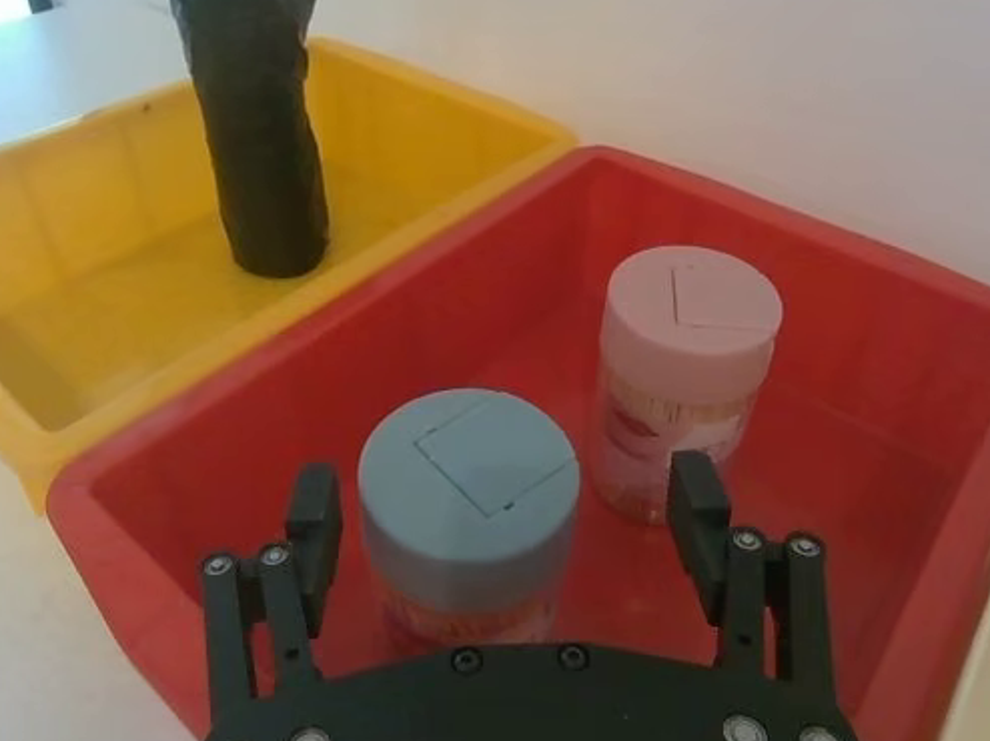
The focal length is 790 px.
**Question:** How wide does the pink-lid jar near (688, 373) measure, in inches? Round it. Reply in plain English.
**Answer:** The pink-lid jar near (688, 373): about 2 in.

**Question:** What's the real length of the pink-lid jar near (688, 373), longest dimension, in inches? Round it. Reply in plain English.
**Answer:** Around 4 in long.

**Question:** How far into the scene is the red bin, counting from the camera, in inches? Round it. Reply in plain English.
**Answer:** Around 10 in.

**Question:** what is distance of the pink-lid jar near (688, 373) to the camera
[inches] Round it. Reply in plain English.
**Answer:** It's roughly 8 in from the lens.

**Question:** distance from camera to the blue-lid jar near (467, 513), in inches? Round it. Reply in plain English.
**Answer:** 7 in.

